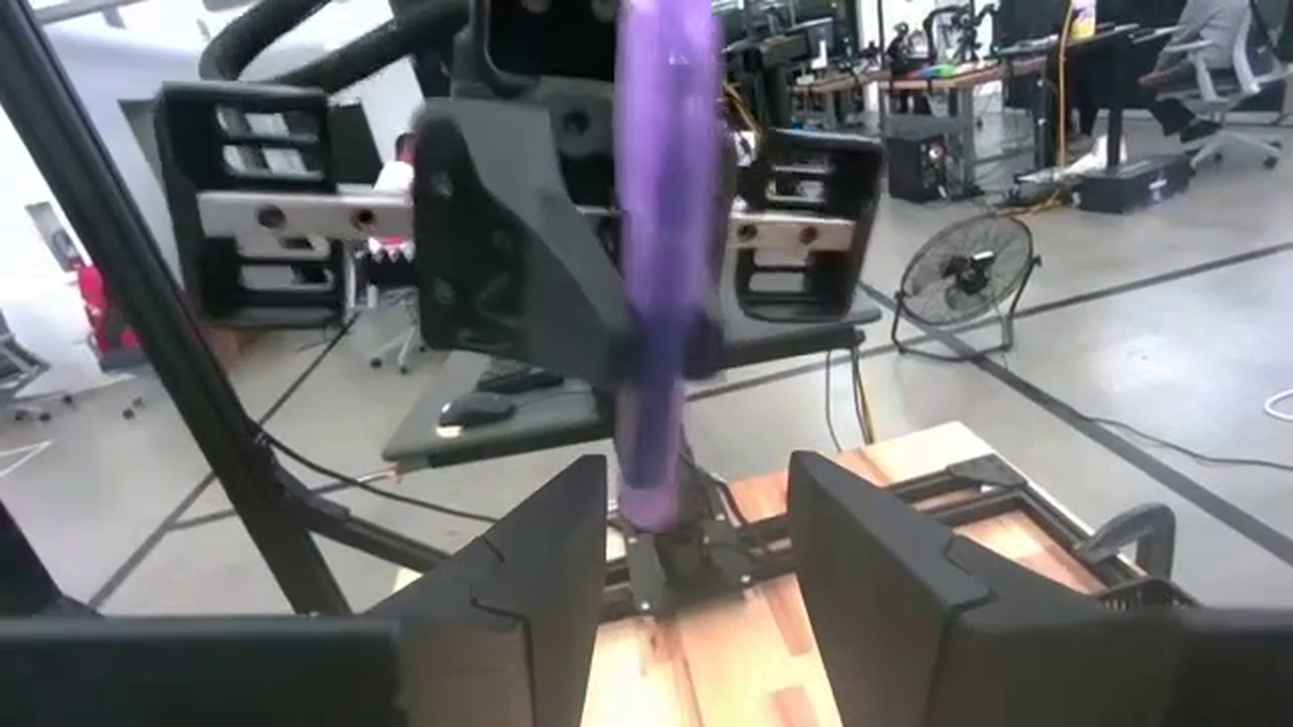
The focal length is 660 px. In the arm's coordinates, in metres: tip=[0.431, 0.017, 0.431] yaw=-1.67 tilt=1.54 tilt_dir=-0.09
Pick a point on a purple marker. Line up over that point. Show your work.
Purple marker: pixel (663, 303)
Going straight down, the gripper lands at: (703, 479)
Gap right in the image ≈ -0.001 m
Gap up in the image ≈ 0.006 m
Image right, in the arm's axes = (cos(yaw), sin(yaw)) = (cos(-1.67), sin(-1.67)) = (-0.099, -0.995)
Image up, in the arm's axes = (-sin(yaw), cos(yaw)) = (0.995, -0.099)
Move = gap right × image right + gap up × image up = -0.001 × (-0.099, -0.995) + 0.006 × (0.995, -0.099) = (0.006, 0.000) m
Goal = tip + move = (0.431, 0.017) + (0.006, 0.000) = (0.437, 0.017) m
Distance to move = √(0.006² + 0.000²) = 0.006 m
Lined up already (within 0.02 m)? 0.006 < 0.02, so yes
